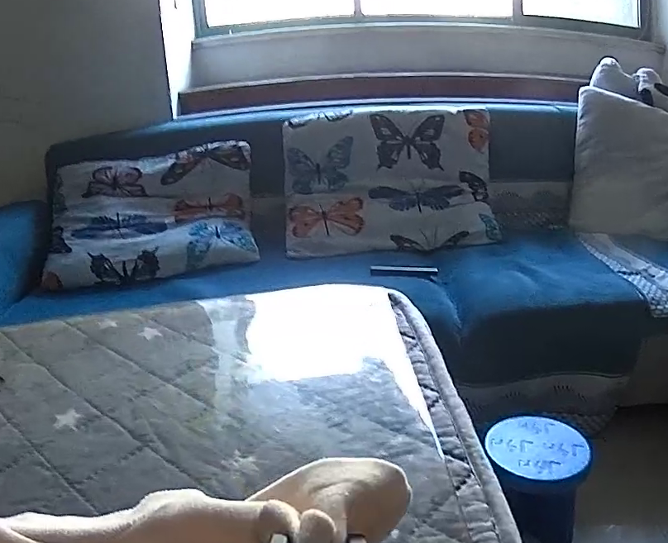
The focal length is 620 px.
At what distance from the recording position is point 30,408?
38.6 centimetres

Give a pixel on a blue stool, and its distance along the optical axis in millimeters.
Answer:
(539,466), 973 millimeters

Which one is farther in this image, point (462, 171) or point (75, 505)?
point (462, 171)

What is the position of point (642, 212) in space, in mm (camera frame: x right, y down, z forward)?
(935, -217, 1709)

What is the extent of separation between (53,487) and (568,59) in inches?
105.51

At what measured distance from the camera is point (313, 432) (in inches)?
13.41

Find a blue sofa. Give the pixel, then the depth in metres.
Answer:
(547, 301), 1.288 metres

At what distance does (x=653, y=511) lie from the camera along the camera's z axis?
1102 mm

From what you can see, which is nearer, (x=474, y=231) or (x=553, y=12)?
(x=474, y=231)

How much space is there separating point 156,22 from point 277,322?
1653mm

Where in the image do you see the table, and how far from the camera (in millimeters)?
(117,400), 390 millimeters

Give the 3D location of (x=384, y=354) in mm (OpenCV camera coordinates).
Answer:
(35, 58, 424)

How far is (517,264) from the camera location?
150.2 centimetres

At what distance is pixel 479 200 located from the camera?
1764 mm

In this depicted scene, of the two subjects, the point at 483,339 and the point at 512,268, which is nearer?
the point at 483,339

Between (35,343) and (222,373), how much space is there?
19.8 cm

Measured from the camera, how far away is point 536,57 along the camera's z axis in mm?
2448

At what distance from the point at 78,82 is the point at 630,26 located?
7.777ft

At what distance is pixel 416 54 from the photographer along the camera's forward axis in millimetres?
2425

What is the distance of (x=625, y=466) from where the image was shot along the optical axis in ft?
4.076
